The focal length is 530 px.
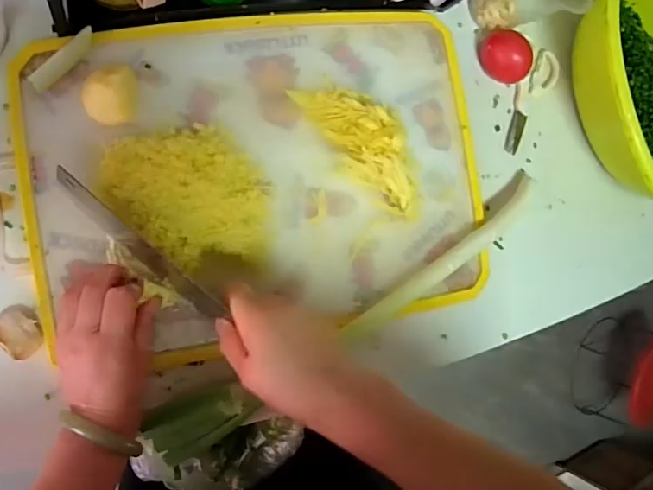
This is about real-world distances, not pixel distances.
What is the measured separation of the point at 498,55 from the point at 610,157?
20.5 cm

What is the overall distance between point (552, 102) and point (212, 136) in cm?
42.3

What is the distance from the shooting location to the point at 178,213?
414 millimetres

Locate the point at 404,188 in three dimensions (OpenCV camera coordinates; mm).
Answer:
(72, -51, 483)

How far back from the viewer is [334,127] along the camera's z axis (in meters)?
0.475

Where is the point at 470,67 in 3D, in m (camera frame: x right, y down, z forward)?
(0.169, -0.196, 0.562)

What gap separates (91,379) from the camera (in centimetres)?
35.8

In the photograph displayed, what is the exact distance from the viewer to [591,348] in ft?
5.738

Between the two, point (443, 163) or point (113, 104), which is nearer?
point (113, 104)

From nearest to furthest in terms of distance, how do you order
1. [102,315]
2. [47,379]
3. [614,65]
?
[102,315] → [47,379] → [614,65]

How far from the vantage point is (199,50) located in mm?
438

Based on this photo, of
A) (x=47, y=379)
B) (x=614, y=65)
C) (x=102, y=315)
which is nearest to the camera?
(x=102, y=315)

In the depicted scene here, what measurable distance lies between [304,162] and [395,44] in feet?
0.513

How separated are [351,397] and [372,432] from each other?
0.029m

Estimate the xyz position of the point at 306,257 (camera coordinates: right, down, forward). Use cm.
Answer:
(-1.7, 1.1, 47.4)

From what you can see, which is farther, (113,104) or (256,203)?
(256,203)

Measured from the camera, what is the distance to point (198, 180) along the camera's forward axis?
413mm

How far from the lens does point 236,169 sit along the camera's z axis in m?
0.437

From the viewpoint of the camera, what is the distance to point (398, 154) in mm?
474

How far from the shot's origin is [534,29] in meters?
0.595

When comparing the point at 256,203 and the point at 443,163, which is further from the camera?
the point at 443,163

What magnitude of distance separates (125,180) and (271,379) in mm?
193

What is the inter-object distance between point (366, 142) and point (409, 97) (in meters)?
0.083
